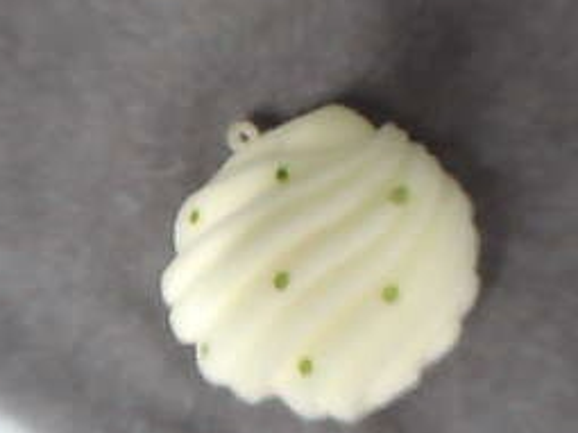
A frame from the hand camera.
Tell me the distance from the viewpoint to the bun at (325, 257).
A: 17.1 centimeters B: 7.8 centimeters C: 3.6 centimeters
A
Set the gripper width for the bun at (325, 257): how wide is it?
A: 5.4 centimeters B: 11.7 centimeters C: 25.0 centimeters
A
